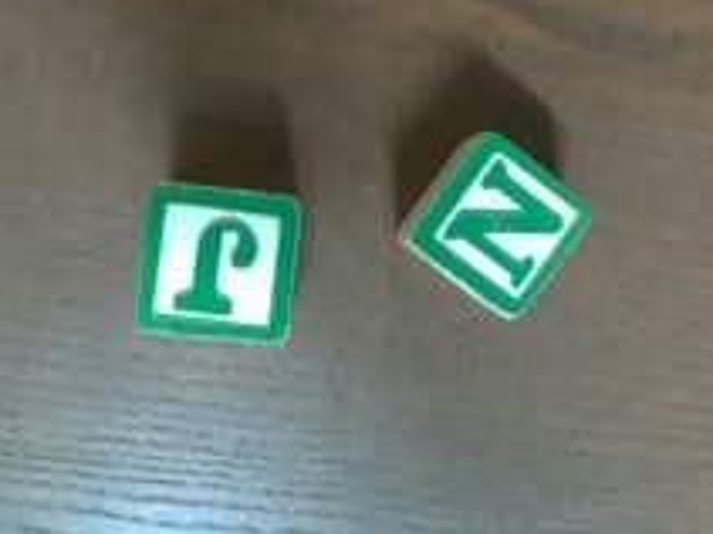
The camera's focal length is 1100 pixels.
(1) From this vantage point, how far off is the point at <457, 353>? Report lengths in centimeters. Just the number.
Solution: 25.9
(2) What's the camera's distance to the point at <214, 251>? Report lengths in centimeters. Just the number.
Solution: 22.5
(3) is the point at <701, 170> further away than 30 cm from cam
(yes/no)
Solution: No
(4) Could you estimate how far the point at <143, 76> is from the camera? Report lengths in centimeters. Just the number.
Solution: 25.3
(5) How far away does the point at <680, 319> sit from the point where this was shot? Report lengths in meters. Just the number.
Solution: 0.261
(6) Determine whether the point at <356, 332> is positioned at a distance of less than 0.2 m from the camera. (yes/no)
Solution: No
